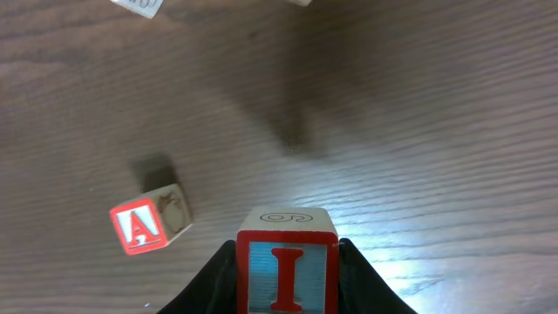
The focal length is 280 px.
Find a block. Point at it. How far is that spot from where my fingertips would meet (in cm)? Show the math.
Where the fingertips would meet: pixel (278, 257), depth ≈ 9.5 cm
Block: pixel (288, 241), depth ≈ 8.2 cm
Forward = object depth - fingertip depth = 8.2 - 9.5 = -1.3 cm
Right of the fingertips ≈ 0.3 cm
Down from the fingertips ≈ -1.0 cm
Total distance = √(forward² + right² + down²) = √((-1.3)² + 0.3² + (-1.0)²) = 1.7 cm
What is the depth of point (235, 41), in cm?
16.3
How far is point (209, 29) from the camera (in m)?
0.164
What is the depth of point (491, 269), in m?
0.159
